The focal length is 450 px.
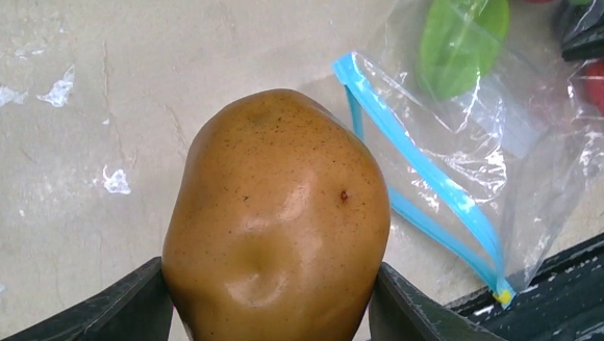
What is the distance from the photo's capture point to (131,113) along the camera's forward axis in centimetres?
30.5

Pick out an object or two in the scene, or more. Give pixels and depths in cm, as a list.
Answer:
- potato [276, 233]: 11.5 cm

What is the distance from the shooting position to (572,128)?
0.384 m

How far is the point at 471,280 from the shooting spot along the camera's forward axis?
36.9 centimetres

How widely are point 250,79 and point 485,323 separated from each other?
0.274 m

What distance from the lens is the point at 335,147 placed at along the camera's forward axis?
12.9 centimetres

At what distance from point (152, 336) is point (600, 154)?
0.408 metres

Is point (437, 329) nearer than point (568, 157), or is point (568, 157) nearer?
point (437, 329)

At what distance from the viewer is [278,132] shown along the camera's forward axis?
0.127 m

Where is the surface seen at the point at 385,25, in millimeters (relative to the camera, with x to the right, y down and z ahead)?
(63, -109, 344)

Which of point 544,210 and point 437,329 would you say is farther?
point 544,210

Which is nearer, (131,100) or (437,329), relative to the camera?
(437,329)

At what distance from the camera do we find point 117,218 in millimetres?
304

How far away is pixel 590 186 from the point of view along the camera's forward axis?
39.6 centimetres

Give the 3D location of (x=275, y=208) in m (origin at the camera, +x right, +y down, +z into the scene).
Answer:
(-0.007, 0.010, 0.116)

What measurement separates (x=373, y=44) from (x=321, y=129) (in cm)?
23.3

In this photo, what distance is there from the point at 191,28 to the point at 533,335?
371 mm

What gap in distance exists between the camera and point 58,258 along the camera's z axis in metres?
0.295
